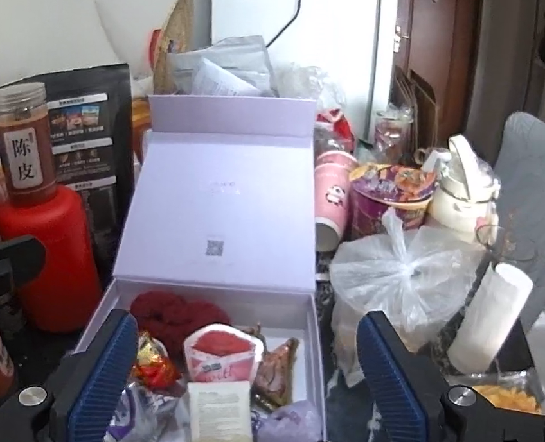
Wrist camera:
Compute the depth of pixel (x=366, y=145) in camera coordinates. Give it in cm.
Approx. 90.3 cm
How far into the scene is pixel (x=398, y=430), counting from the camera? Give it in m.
Approx. 0.091 m
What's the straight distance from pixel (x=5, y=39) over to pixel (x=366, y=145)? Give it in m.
Approx. 0.773 m
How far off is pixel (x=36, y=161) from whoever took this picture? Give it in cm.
Approx. 33.4 cm
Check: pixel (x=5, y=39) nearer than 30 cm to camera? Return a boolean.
False
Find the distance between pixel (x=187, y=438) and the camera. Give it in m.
Approx. 0.308 m
